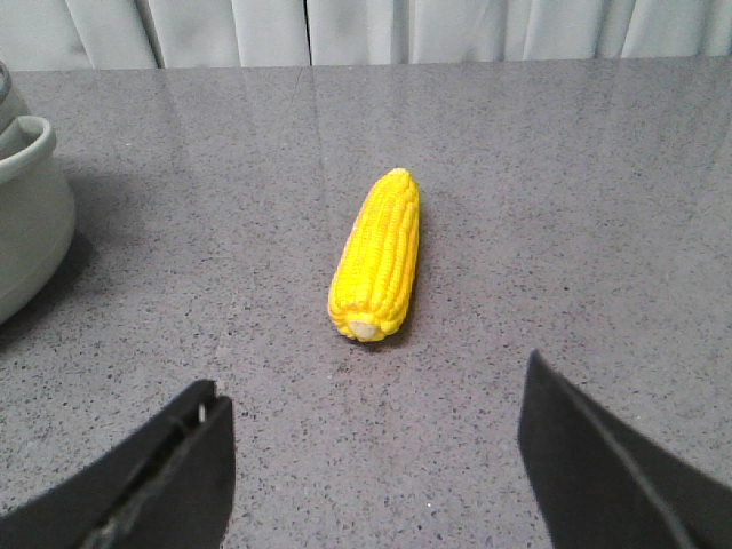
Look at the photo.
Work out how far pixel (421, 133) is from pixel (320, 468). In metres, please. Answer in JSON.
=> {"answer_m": 0.378}
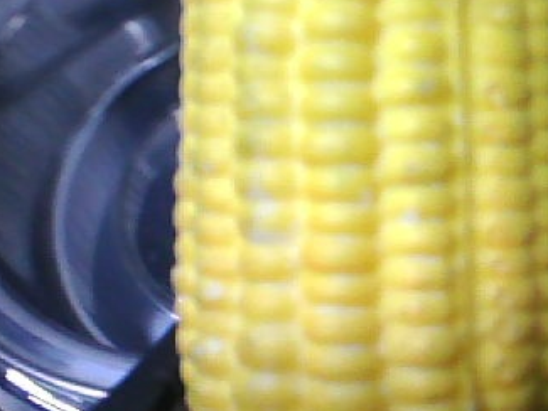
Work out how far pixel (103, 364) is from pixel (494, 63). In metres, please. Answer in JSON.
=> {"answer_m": 0.218}
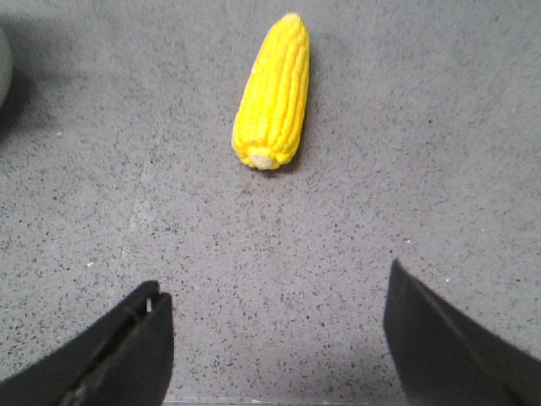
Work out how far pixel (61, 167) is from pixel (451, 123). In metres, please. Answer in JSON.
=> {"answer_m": 0.324}
